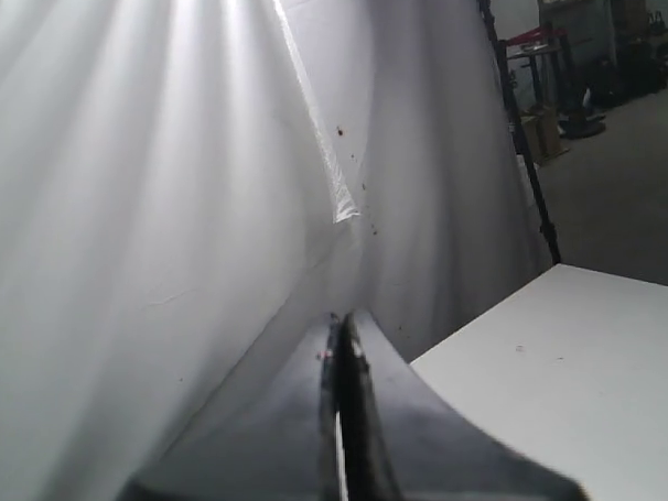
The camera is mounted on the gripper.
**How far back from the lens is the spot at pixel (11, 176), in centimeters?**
81.6 cm

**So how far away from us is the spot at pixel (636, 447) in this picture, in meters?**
0.655 m

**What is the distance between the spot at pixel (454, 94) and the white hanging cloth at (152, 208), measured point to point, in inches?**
31.3 in

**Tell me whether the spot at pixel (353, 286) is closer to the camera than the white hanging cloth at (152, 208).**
no

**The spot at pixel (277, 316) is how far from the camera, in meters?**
1.135 m

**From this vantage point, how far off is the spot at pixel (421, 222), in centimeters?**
134.4 cm

